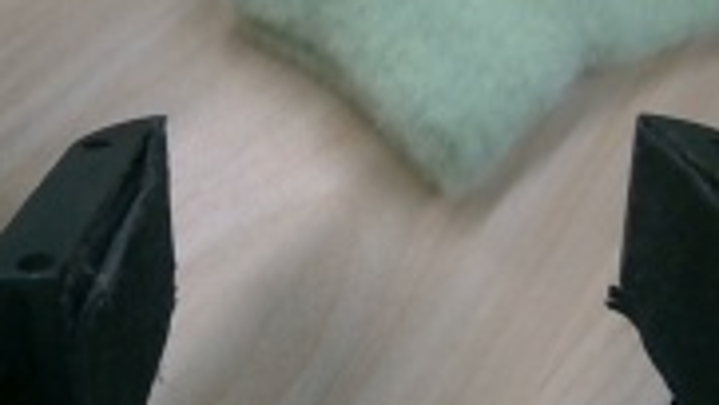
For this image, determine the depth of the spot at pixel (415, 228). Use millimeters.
153 millimeters or so.

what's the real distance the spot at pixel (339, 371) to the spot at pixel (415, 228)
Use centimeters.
Around 2.9 centimeters.

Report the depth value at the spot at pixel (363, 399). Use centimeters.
Somewhere near 14.0 centimeters.

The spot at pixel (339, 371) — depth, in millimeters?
It's about 141 millimeters away.

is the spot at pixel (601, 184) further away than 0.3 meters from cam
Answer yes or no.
no

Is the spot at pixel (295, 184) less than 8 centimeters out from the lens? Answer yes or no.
no

